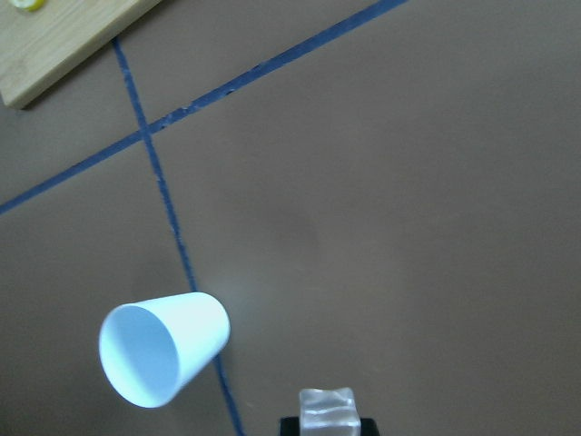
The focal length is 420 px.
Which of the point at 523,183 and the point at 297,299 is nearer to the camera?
the point at 523,183

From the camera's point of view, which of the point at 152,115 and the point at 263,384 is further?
the point at 152,115

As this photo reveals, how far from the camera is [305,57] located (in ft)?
1.07

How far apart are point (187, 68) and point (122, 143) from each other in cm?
10.0

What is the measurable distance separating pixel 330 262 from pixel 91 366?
0.29 m

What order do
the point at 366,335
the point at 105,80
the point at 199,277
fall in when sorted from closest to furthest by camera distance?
the point at 366,335, the point at 199,277, the point at 105,80

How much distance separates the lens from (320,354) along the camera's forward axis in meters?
0.34

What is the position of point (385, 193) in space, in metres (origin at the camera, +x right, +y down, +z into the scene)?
(0.069, -0.017, 0.310)

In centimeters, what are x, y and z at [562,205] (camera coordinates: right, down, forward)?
(17.2, -0.7, 26.6)

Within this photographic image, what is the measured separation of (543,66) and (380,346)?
0.22 meters

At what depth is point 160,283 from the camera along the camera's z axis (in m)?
0.40

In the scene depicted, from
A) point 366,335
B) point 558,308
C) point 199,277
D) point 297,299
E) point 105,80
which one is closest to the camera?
point 558,308

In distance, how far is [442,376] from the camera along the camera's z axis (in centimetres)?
30.3

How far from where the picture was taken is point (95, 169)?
0.42m

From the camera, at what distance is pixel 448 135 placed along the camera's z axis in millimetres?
290

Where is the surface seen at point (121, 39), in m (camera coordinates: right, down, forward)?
(-0.161, -0.168, 0.397)

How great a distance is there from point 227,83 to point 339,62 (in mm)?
98

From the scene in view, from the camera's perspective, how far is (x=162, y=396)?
0.31 m

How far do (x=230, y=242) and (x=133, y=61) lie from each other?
7.65 inches

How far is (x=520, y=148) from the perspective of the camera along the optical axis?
0.27m

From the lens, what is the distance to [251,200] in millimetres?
354

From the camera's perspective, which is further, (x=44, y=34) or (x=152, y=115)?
(x=44, y=34)
